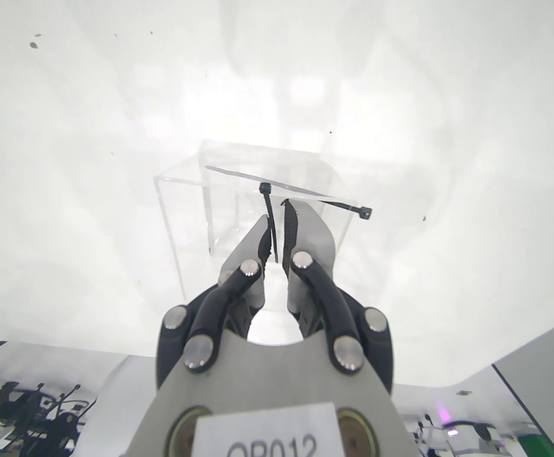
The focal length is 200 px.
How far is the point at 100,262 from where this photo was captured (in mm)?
185

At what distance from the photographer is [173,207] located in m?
0.14

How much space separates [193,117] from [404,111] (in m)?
0.12

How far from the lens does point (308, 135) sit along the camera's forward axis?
11.4 centimetres

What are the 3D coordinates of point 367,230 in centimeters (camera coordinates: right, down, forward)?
(5.9, 1.2, 14.7)

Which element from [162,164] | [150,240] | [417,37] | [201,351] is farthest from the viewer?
[150,240]

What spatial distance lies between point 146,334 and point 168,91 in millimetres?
316

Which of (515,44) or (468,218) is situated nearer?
(515,44)

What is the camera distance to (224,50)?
9.2cm

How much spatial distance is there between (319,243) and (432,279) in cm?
14.1

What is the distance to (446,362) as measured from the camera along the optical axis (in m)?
0.25

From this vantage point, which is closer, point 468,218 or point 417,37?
point 417,37

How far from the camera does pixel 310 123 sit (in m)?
0.11

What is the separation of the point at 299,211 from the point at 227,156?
0.06 metres

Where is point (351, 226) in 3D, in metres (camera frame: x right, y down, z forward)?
(0.046, 0.010, 0.146)

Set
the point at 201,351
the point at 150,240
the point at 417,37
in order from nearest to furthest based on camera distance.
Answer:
the point at 201,351 → the point at 417,37 → the point at 150,240

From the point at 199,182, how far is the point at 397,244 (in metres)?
0.16

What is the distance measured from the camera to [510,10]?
3.20 inches

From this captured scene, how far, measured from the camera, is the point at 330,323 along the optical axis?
64mm

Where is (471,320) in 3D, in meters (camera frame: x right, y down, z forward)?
(0.190, 0.111, 0.202)

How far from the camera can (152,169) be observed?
12.9 cm

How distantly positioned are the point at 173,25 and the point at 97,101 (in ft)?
0.20

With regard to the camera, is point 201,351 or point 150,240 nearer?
point 201,351
